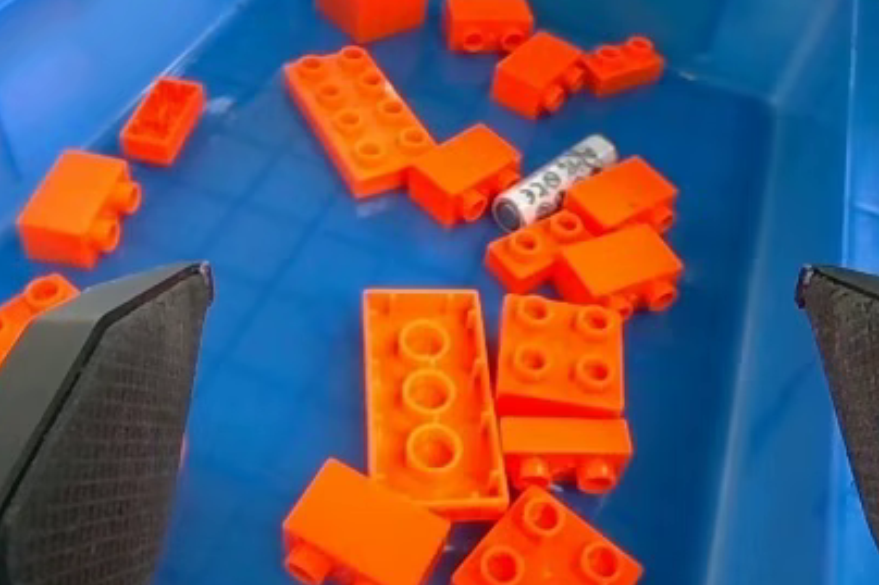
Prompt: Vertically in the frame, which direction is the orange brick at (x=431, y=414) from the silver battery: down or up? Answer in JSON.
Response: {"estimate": "down"}

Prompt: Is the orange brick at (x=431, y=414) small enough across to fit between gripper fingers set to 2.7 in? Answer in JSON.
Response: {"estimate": true}

